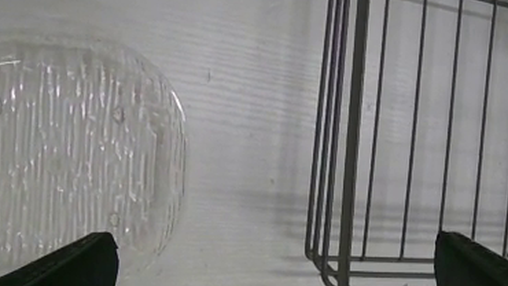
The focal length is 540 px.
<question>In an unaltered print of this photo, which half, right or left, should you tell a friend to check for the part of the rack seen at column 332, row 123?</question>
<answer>Right</answer>
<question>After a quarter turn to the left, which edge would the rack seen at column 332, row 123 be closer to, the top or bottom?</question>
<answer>Top</answer>
